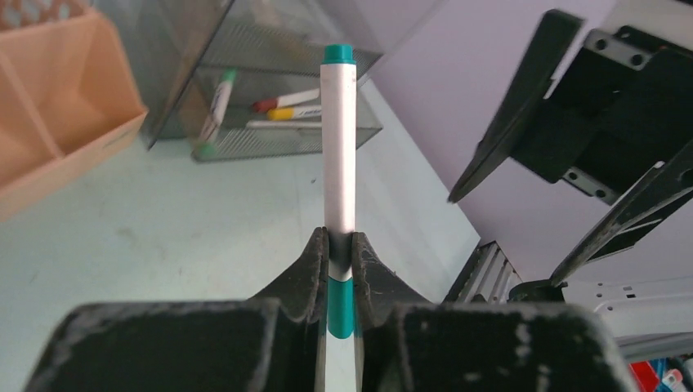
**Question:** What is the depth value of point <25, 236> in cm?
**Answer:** 23.7cm

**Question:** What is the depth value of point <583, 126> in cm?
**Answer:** 21.8cm

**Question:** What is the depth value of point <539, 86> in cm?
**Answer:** 20.4cm

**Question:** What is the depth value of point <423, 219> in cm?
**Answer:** 62.3cm

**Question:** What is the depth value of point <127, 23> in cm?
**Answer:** 31.8cm

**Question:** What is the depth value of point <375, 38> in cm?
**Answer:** 43.6cm

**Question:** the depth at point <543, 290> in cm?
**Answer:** 45.5cm

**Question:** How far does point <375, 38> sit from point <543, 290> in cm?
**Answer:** 38.8cm

